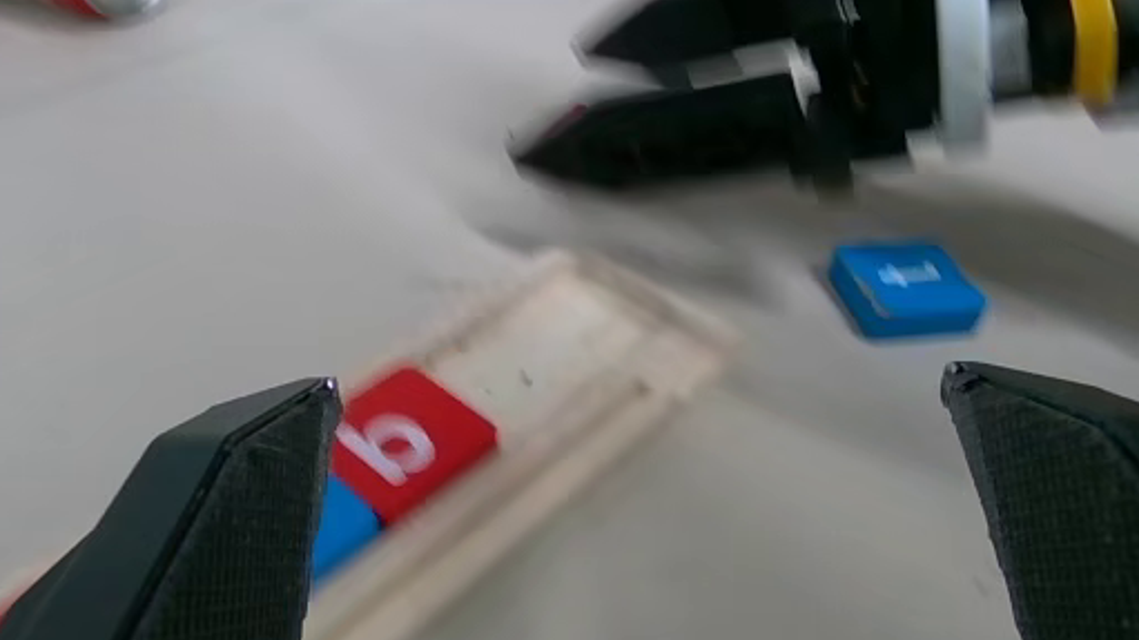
Question: Please tell me the depth of the blue block at (903, 291) as seen from the camera.
Options: 334 millimeters | 220 millimeters
Answer: 220 millimeters

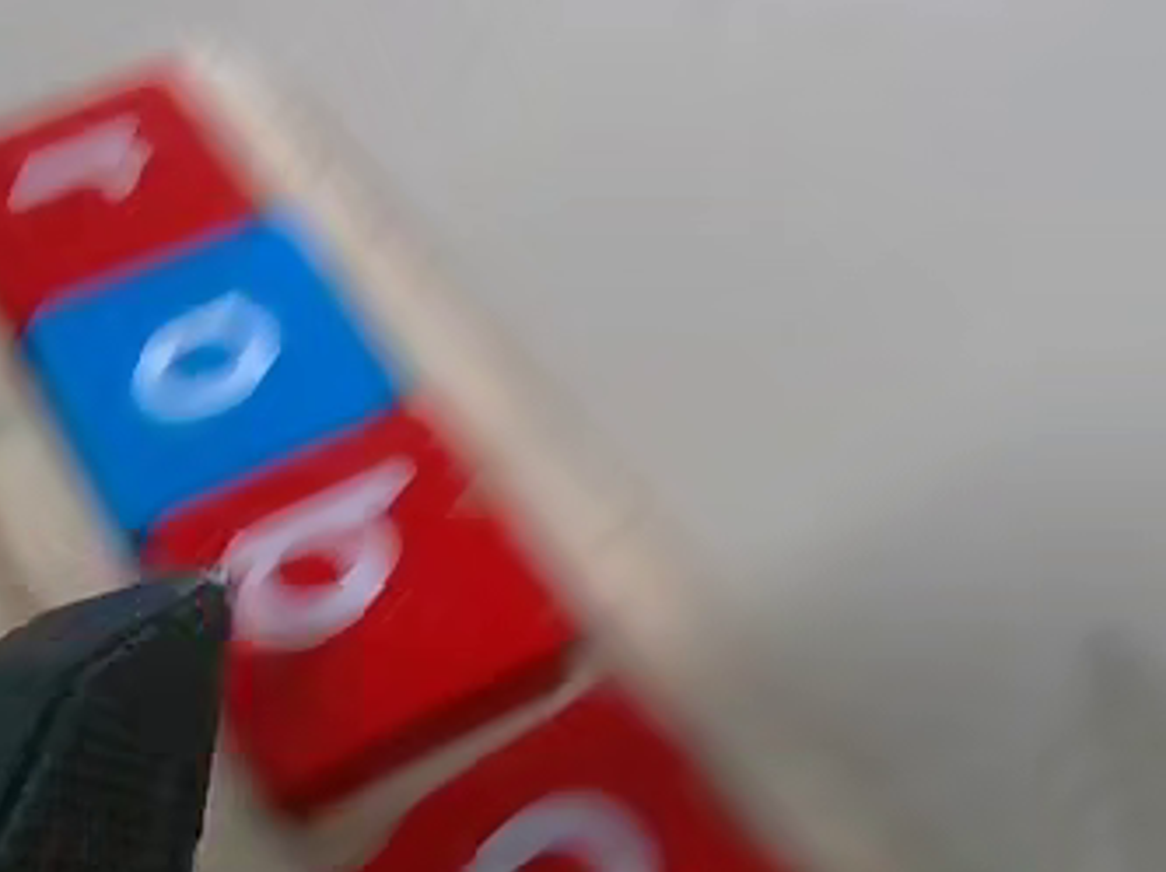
Question: Please tell me the depth of the blue block as seen from the camera.
Options: 650 millimeters | 1383 millimeters | 306 millimeters | 144 millimeters
Answer: 144 millimeters

